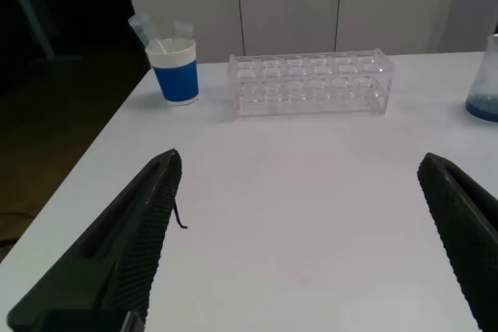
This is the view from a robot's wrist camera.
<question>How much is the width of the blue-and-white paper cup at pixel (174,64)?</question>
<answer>roughly 6.3 cm</answer>
